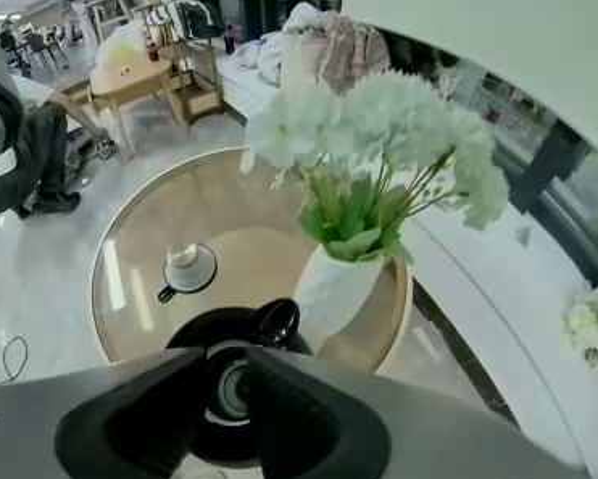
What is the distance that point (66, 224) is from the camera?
0.907 m

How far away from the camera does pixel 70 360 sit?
60.4 cm

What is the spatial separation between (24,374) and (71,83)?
315.3cm

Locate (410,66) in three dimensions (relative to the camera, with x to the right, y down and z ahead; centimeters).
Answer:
(52.7, -72.7, 93.5)

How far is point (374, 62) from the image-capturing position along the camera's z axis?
728 millimetres

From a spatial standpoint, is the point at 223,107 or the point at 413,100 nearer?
the point at 413,100

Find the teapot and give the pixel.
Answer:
(228, 389)

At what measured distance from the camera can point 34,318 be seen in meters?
0.631

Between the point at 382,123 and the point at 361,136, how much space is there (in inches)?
0.51

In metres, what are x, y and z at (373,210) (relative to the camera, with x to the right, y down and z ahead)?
(0.056, -0.021, 0.187)

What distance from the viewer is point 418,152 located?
12.8 centimetres

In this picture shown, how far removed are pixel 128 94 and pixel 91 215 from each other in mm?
710

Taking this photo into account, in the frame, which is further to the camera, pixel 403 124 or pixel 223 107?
pixel 223 107

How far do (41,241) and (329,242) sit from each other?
150.0 centimetres

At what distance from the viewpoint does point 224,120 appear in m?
1.539

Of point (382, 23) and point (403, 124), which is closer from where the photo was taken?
point (403, 124)

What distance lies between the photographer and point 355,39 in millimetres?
690

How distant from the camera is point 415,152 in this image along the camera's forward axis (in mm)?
128
